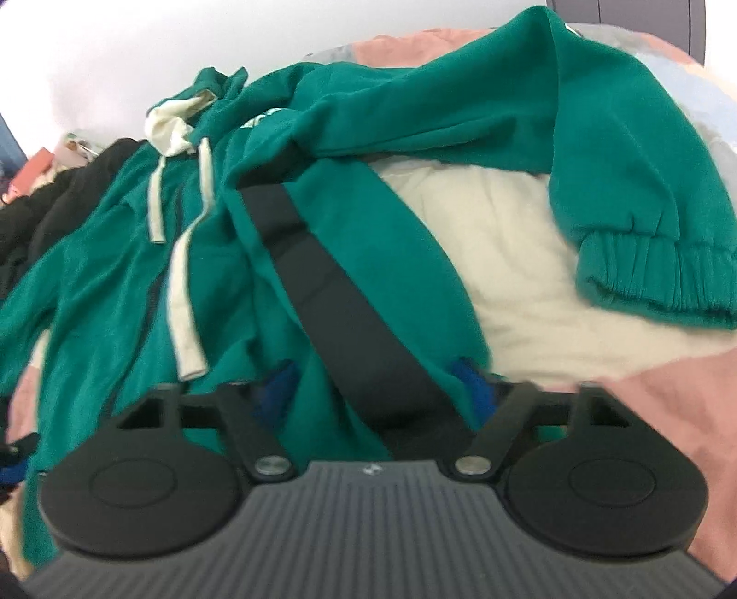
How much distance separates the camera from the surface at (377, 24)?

1224 mm

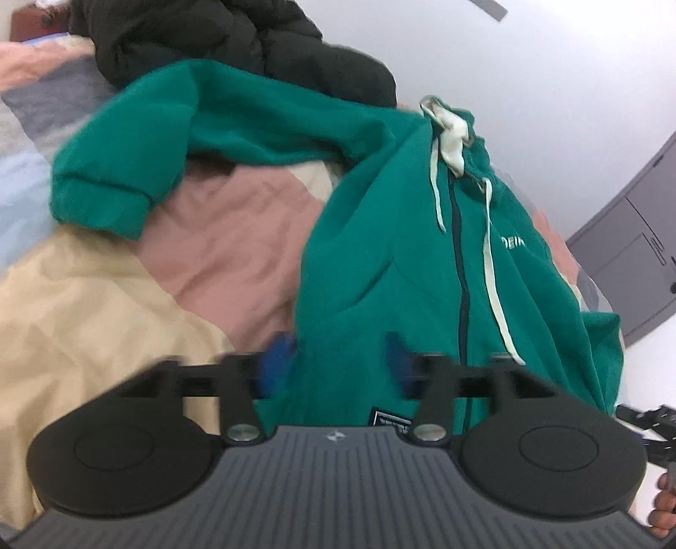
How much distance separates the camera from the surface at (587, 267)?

1527 mm

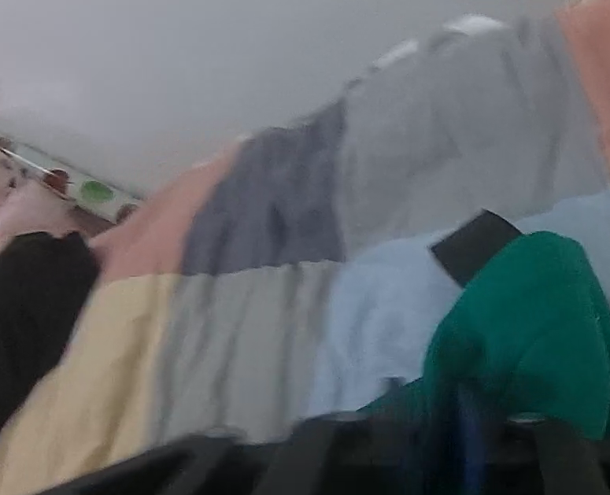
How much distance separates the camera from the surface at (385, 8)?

1407 mm

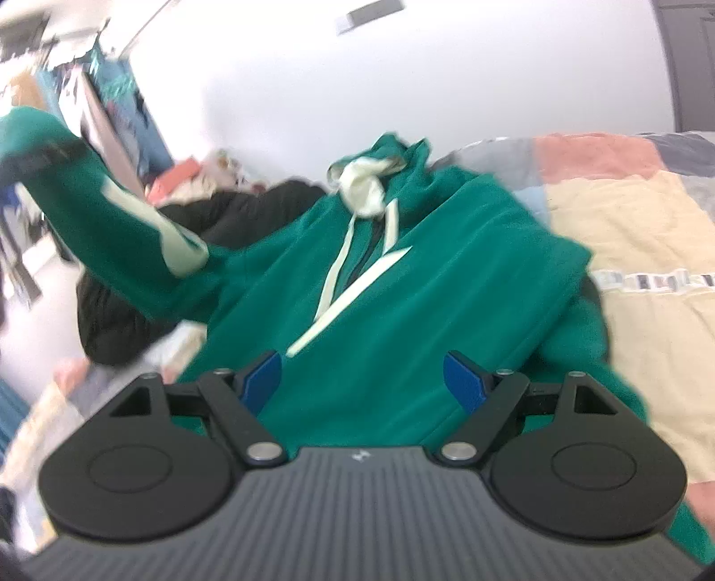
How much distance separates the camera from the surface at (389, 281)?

323 mm

